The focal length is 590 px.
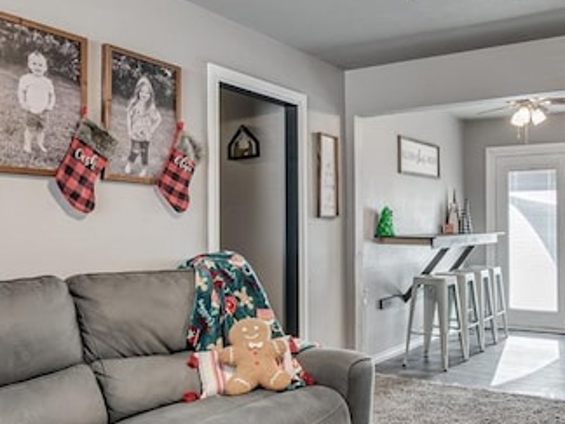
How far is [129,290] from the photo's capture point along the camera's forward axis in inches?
106

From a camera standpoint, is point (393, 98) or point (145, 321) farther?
point (393, 98)

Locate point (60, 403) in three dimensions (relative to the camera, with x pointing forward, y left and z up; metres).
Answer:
(2.20, 0.77, -0.69)

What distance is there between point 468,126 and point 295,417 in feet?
17.2

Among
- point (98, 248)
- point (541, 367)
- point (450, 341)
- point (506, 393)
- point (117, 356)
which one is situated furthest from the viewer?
point (450, 341)

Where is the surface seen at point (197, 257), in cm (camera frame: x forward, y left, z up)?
(317, 42, -24)

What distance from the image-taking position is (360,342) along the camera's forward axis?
4688mm

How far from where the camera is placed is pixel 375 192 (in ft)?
16.9

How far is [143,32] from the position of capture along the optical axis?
335 centimetres

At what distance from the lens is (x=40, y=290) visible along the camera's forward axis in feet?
7.84

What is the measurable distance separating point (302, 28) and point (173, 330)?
215cm

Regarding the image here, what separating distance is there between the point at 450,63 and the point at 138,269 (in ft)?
8.50

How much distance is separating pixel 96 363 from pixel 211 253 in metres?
0.99

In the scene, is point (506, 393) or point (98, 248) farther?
point (506, 393)

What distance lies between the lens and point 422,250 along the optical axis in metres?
5.80

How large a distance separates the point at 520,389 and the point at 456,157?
3.32 m

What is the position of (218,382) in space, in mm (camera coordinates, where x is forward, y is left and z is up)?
(2559, 264, -737)

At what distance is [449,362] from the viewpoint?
15.8 ft

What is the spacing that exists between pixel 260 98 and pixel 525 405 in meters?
2.70

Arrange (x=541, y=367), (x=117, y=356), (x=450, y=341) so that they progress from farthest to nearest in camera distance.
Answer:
(x=450, y=341) > (x=541, y=367) > (x=117, y=356)

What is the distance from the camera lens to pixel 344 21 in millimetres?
3730

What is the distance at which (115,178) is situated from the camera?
312 centimetres
